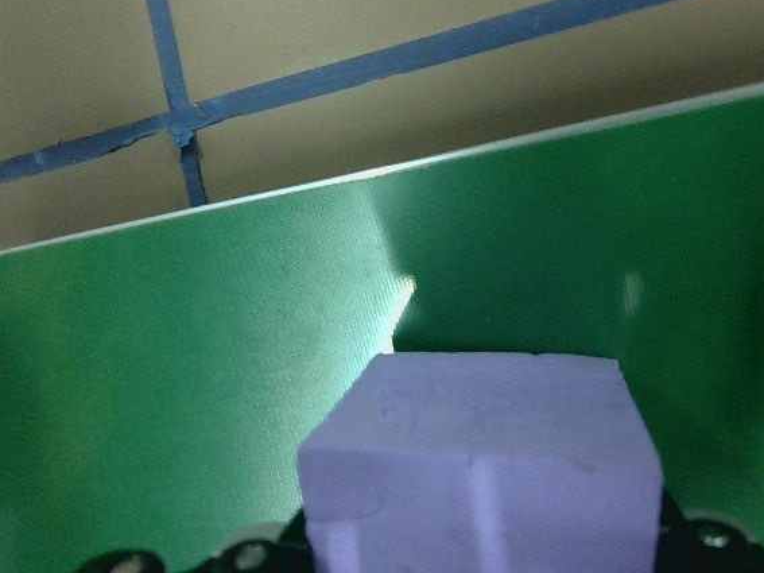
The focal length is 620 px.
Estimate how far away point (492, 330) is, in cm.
14.9
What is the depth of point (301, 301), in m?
0.163
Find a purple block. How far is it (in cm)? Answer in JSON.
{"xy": [456, 461], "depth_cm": 10.9}
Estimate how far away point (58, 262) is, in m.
0.184
